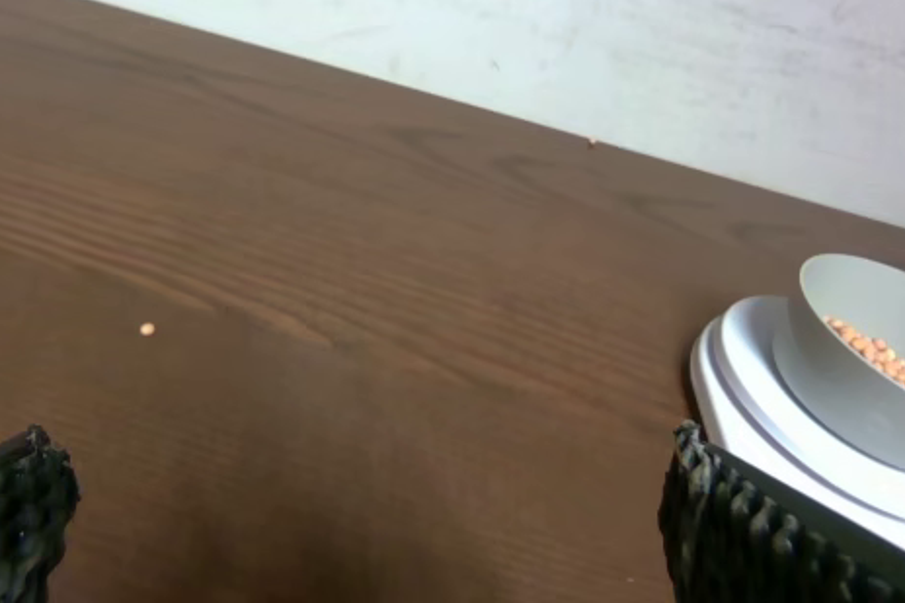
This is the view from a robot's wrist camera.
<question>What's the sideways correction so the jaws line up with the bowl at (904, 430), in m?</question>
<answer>right by 0.225 meters</answer>
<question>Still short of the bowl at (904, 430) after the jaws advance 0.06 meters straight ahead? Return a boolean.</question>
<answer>true</answer>
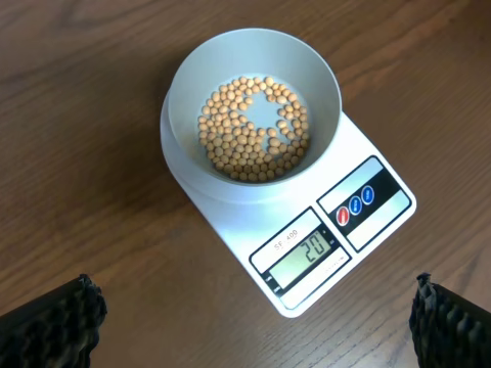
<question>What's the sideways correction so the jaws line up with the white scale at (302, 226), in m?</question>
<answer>right by 0.035 meters</answer>
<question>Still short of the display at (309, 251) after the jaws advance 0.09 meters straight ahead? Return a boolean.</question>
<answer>true</answer>
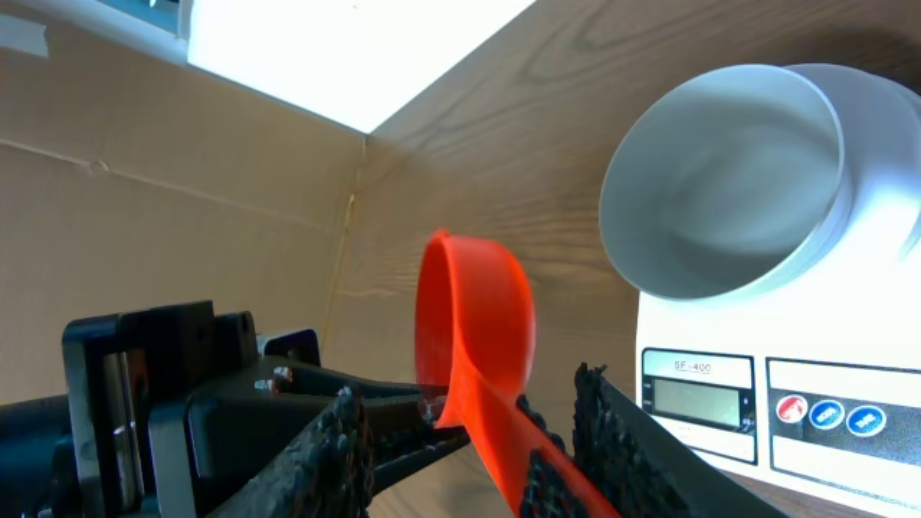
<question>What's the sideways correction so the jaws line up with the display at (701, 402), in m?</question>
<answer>right by 0.139 meters</answer>
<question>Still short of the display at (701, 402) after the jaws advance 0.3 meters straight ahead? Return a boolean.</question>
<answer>false</answer>
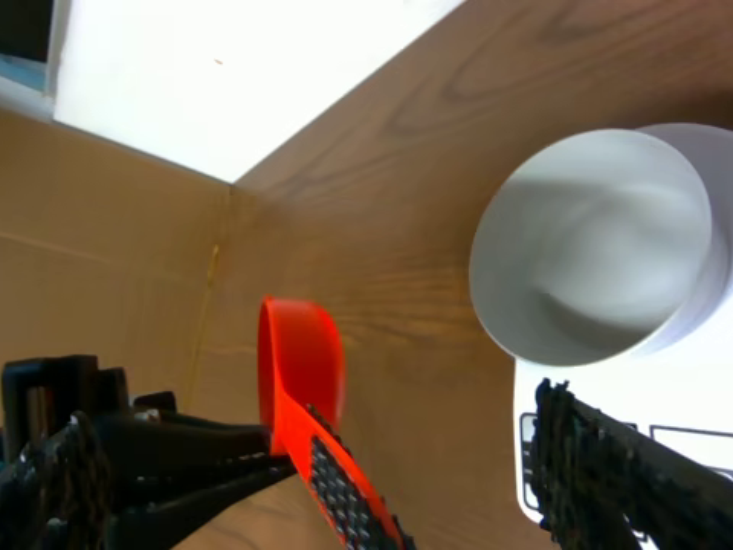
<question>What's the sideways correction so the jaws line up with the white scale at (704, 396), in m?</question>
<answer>right by 0.187 meters</answer>
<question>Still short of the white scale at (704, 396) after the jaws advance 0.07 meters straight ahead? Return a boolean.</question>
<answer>true</answer>
